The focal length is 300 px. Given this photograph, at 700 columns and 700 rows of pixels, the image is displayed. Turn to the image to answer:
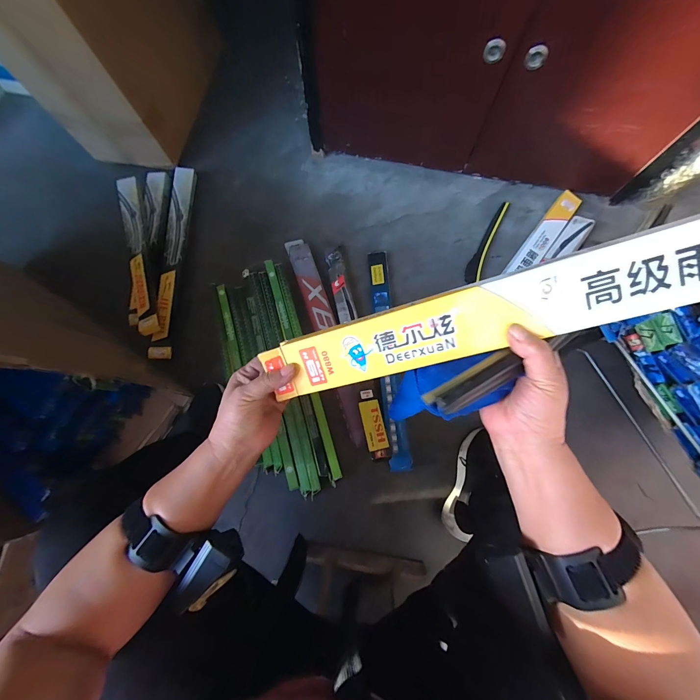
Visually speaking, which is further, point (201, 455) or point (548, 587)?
point (201, 455)

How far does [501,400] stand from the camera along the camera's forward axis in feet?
0.890

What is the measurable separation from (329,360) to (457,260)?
68.5 centimetres

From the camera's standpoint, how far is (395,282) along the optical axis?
32.53 inches

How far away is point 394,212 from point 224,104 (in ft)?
2.249

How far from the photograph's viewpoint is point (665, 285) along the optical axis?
0.218 m

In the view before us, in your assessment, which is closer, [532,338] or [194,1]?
[532,338]

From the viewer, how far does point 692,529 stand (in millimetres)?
624

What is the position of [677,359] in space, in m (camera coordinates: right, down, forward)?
(0.504, 0.015, 0.467)

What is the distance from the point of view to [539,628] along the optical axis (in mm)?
235

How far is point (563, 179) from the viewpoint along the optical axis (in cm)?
89.0

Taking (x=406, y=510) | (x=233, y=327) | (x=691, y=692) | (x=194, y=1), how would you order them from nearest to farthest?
1. (x=691, y=692)
2. (x=406, y=510)
3. (x=233, y=327)
4. (x=194, y=1)

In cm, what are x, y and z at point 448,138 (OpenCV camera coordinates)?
(27.7, -59.5, 85.6)

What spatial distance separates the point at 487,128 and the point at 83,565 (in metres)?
1.149

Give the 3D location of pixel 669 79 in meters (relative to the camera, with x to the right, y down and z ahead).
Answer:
(0.649, -0.550, 0.616)

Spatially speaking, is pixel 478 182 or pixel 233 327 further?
pixel 478 182

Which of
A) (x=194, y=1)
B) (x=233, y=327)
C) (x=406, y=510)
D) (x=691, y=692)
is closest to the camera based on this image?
(x=691, y=692)

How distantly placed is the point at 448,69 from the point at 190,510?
107.8 cm

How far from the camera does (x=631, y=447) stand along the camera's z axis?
2.423 ft

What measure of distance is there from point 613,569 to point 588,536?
0.024 m

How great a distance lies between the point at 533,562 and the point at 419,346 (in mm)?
196

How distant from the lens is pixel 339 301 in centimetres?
79.8

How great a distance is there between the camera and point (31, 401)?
0.532 metres
